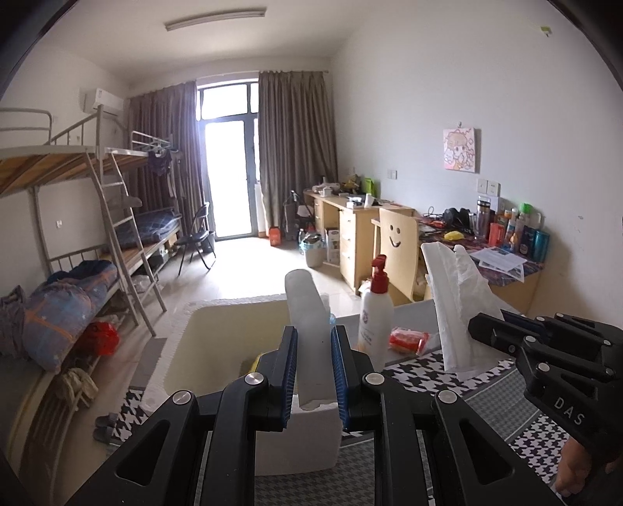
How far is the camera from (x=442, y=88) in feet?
3.687

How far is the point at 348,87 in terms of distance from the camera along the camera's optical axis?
97.28 inches

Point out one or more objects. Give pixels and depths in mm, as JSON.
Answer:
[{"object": "white pump bottle", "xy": [376, 311], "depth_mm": 327}, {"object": "white foam cylinder", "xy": [308, 308], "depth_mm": 138}]

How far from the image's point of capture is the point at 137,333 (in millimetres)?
1501

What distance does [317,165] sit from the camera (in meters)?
3.437

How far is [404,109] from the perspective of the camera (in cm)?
161.5

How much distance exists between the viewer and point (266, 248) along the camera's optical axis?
321.8 centimetres

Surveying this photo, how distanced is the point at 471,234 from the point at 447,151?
65.5 centimetres

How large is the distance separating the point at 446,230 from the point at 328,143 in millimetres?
2816

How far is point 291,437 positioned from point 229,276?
246.5 centimetres

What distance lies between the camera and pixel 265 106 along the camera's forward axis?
289.1 centimetres

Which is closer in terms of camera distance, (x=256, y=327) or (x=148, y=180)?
(x=256, y=327)

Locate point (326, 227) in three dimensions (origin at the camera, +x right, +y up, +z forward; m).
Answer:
(0.159, 0.481, 2.634)

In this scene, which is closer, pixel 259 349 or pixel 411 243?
pixel 259 349

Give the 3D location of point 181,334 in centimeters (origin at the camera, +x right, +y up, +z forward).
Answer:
(-14.1, -6.8, 22.5)

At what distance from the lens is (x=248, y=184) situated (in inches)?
135.85

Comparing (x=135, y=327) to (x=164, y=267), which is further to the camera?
(x=164, y=267)

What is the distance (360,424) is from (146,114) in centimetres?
423.1
